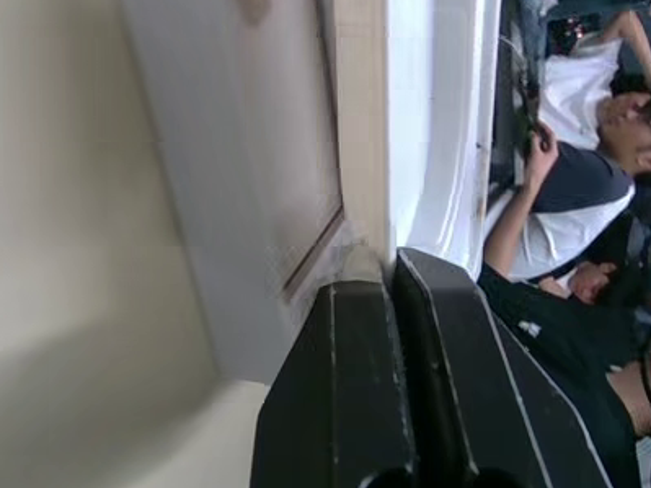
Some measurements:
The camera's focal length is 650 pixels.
Check which of the spot at (462, 426) and the spot at (72, 35) is farther from the camera. Tell me briefly.
The spot at (72, 35), I'd say.
The spot at (87, 252) is how far from the camera? Tell me briefly.
Roughly 11.1 cm from the viewpoint.
Q: distance between the spot at (87, 252) and the spot at (462, 426)? Tell me briefly.
My estimate is 7.5 cm.
